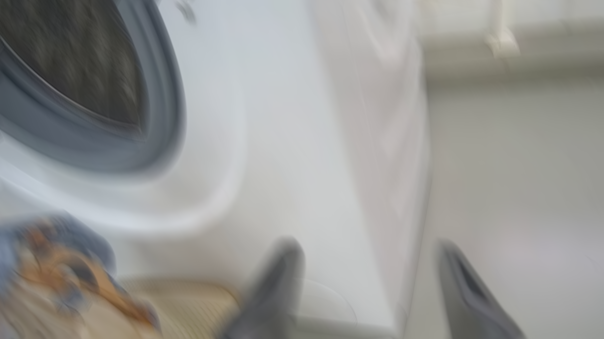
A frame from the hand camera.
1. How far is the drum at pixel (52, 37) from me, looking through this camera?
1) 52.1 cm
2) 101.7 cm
1)
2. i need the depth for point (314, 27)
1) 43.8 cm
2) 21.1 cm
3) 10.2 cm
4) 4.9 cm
2)
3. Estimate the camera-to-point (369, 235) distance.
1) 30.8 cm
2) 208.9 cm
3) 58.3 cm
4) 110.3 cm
1)
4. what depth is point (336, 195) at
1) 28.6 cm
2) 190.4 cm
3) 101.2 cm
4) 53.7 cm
1)
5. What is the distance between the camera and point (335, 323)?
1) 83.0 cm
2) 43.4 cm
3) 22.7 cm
2)
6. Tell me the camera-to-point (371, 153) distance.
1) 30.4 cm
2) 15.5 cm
1)
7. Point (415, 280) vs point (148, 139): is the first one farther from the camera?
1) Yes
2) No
1)
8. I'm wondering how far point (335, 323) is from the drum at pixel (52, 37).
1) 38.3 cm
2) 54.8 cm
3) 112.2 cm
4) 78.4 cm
2)
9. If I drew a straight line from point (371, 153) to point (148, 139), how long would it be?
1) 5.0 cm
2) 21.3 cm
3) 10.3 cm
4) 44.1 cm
2)
